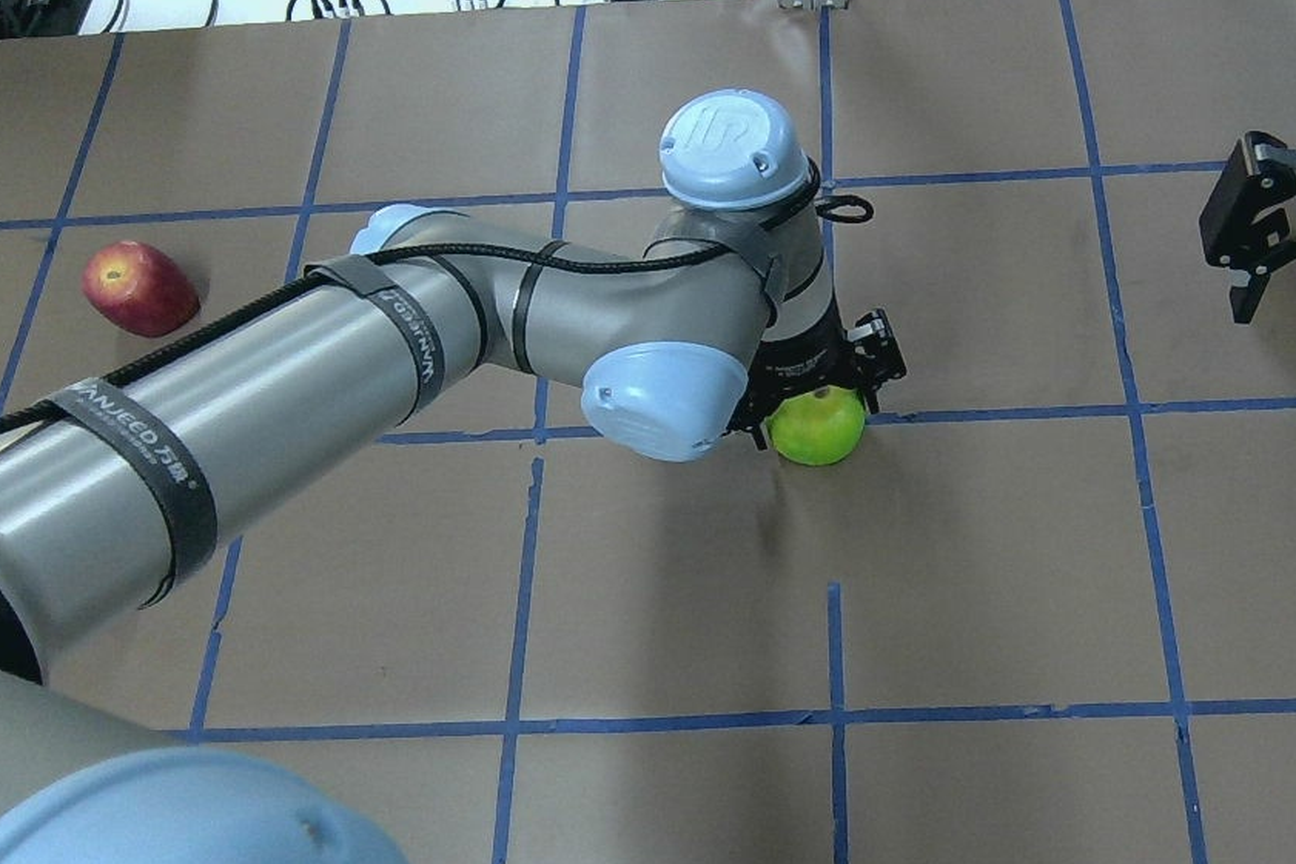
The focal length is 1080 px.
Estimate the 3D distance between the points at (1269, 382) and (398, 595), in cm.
71.5
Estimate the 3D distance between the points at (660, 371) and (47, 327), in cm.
75.4
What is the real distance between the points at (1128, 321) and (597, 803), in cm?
57.1
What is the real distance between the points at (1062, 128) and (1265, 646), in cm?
49.3
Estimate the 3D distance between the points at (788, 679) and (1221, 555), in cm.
34.3
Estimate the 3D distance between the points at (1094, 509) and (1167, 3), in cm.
53.4
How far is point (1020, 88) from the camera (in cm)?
101.4
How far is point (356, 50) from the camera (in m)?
1.088
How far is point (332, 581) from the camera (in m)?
0.853
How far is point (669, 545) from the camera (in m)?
0.844
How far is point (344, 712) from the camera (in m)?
0.804
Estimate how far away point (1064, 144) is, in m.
0.987
